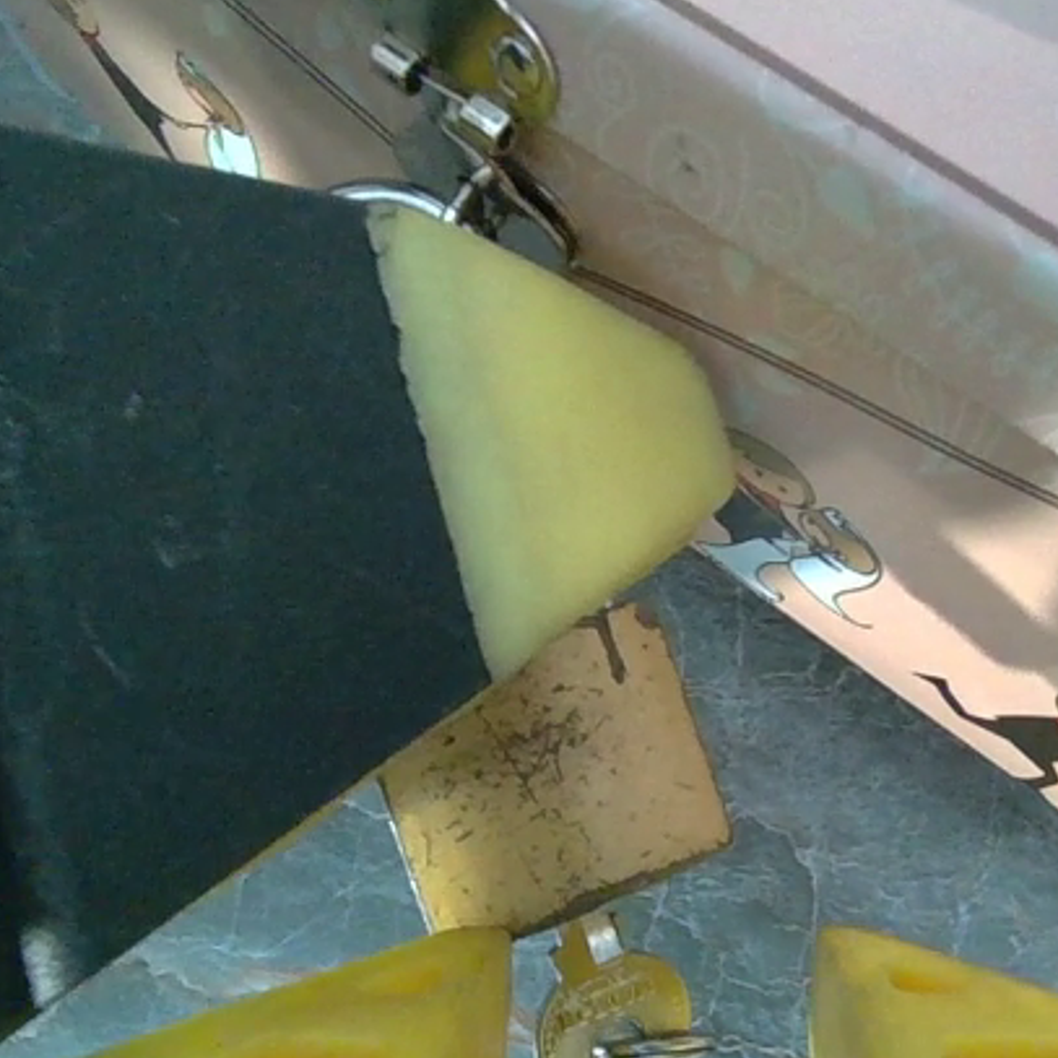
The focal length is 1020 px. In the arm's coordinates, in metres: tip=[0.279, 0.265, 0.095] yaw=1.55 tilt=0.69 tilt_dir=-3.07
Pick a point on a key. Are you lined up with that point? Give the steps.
Key: at (617, 999)
Going straight down, the gripper lands at: (670, 965)
Gap right in the image: about -0.005 m
Gap up in the image: about -0.003 m
Image right, in the arm's axes = (cos(yaw), sin(yaw)) = (cos(1.55), sin(1.55)) = (0.021, 1.000)
Image up, in the arm's axes = (-sin(yaw), cos(yaw)) = (-1.000, 0.021)
Move = gap right * image right + gap up * image up = -0.005 * (0.021, 1.000) + (-0.003) * (-1.000, 0.021) = (0.003, -0.005) m
Goal = tip + move = (0.279, 0.265) + (0.003, -0.005) = (0.282, 0.260) m
Length of the move = sqrt(0.003^2 + (-0.005)^2) = 0.006 m
Lined up (within 0.02 m)? 0.006 < 0.02, so yes
